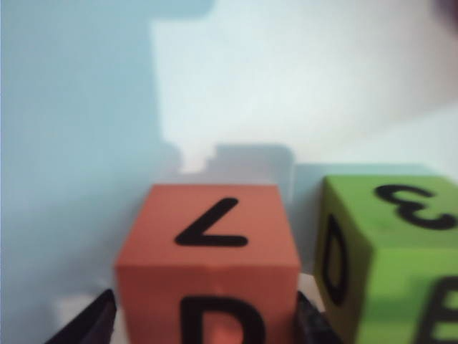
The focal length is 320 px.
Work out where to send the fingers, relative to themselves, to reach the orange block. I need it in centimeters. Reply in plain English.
About 0.2 centimetres to the right, 1.8 centimetres up and 0.2 centimetres back.

